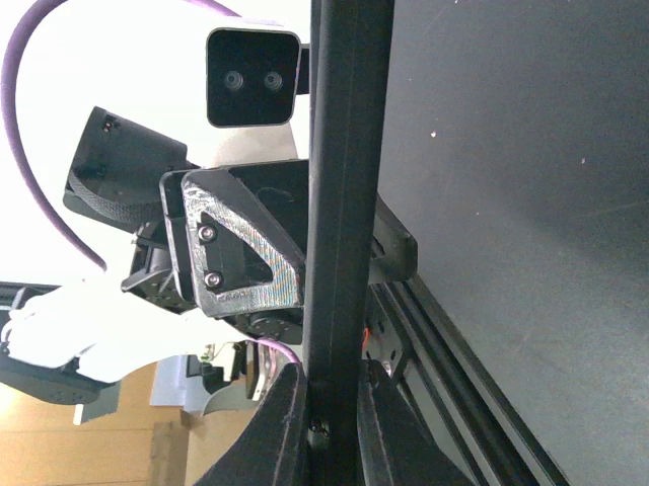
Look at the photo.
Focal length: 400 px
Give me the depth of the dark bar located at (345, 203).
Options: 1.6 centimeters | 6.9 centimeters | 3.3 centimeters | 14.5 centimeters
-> 6.9 centimeters
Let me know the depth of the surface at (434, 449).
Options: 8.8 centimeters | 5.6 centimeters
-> 5.6 centimeters
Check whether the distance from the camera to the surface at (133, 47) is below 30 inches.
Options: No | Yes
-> Yes
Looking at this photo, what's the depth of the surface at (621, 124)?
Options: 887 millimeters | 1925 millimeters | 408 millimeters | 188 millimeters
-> 188 millimeters
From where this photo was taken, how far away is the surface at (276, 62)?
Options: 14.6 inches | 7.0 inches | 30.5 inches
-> 7.0 inches
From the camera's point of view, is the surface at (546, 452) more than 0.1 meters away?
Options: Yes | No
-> Yes
